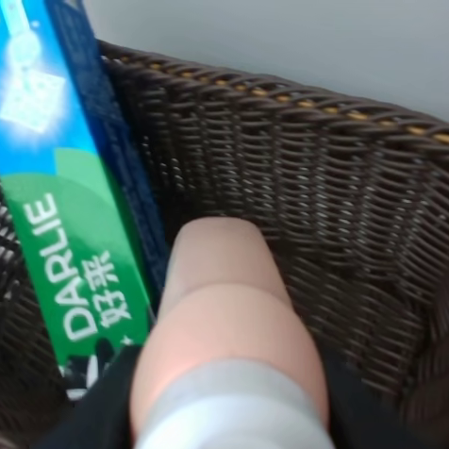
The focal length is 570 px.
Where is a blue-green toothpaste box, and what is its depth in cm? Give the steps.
Position in the image: (74, 186)
Endpoints: (6, 200), (138, 157)
Apparent size = √((138 - 6)² + (200 - 157)²) = 139 px
Physical size ≈ 6.6 cm
Depth = focal length × physical size / apparent size = 570 × 6.6 / 139 = 27.1 cm
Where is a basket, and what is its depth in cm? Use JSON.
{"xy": [378, 202], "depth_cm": 25.4}
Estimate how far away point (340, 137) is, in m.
0.24
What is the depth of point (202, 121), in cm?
28.5
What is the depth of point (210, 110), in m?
0.28
